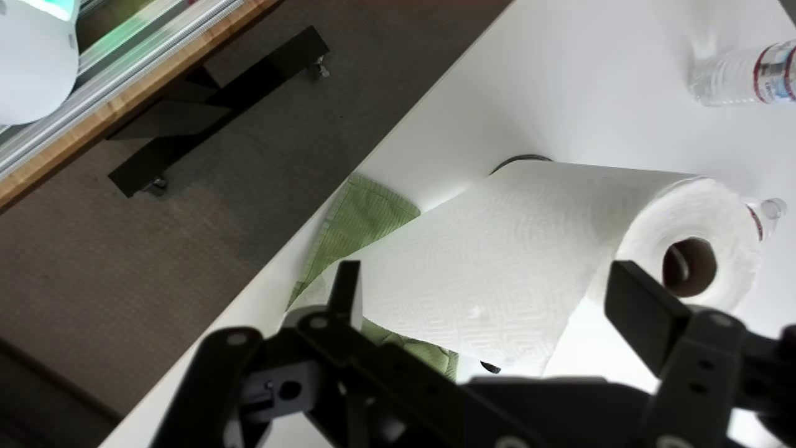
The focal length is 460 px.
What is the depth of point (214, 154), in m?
1.305
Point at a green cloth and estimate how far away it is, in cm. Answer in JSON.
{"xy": [369, 212], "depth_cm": 56.7}
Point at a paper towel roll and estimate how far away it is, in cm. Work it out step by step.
Pixel: (479, 275)
Edge pixels: (371, 320), (739, 196)
Apparent size = √((739 − 371)² + (320 − 196)²) = 388 px
Actual size ≈ 35.8 cm
Distance = focal length × actual size / apparent size = 460 × 35.8 / 388 = 42.4 cm
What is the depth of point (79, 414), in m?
1.289
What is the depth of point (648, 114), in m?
0.613
